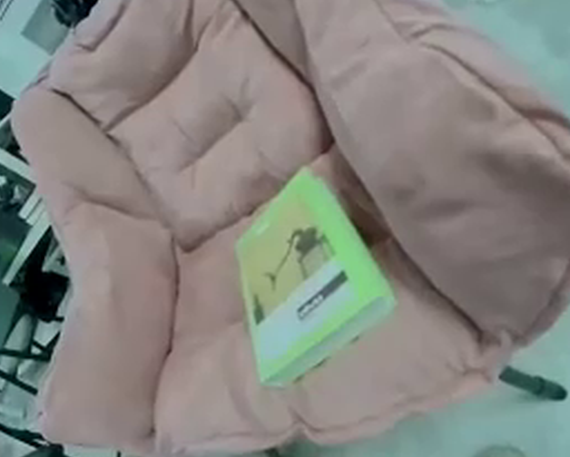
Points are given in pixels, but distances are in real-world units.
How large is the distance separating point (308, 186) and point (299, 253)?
3.72 inches

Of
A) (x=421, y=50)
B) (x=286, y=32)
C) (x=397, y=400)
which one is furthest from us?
(x=286, y=32)

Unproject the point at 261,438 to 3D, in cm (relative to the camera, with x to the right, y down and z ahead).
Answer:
(-1.9, 22.6, 32.0)

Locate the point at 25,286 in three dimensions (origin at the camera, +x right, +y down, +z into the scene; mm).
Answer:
(-1436, 268, 1512)

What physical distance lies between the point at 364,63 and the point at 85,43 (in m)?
0.506

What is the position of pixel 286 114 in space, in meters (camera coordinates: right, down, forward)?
(0.004, -0.168, 0.507)

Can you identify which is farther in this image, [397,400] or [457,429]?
[457,429]

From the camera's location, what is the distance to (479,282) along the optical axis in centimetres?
20.8

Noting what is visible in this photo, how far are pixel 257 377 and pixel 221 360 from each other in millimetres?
58

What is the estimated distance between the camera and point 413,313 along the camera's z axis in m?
0.278

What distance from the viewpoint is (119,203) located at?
0.563m

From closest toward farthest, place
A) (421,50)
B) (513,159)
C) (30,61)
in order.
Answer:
1. (513,159)
2. (421,50)
3. (30,61)

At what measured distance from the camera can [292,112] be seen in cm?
50.3

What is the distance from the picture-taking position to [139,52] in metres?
0.520

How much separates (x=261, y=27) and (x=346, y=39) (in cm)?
23.0

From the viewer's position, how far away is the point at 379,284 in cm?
28.9

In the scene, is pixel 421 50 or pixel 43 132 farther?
pixel 43 132

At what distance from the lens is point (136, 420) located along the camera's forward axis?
14.28 inches

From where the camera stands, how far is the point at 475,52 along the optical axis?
196 millimetres

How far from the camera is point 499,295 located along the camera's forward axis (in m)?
0.198

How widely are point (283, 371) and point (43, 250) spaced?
179.1 cm

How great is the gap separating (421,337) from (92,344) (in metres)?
0.391

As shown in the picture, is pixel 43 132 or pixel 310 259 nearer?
pixel 310 259
